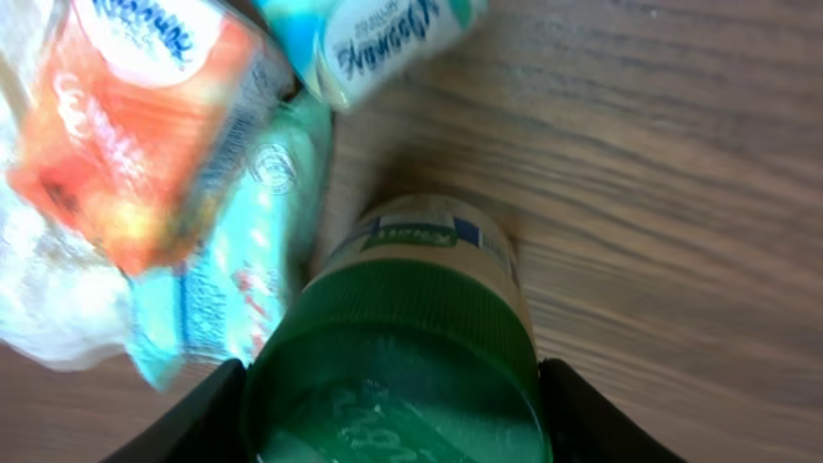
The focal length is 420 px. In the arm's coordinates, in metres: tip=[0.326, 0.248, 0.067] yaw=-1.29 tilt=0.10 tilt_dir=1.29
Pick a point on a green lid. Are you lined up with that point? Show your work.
Green lid: at (392, 373)
Going straight down, the gripper lands at: (406, 382)
Offset right in the image: about -0.002 m
Offset up in the image: about 0.016 m
Image right, in the arm's axes = (cos(yaw), sin(yaw)) = (cos(-1.29), sin(-1.29)) = (0.277, -0.961)
Image up, in the arm's axes = (-sin(yaw), cos(yaw)) = (0.961, 0.277)
Move = offset right * image right + offset up * image up = -0.002 * (0.277, -0.961) + 0.016 * (0.961, 0.277) = (0.015, 0.006) m
New position = tip + move = (0.326, 0.248) + (0.015, 0.006) = (0.341, 0.254) m
Distance to move = sqrt(0.015^2 + 0.006^2) = 0.016 m
Lined up (within 0.02 m)? 0.016 < 0.02, so yes
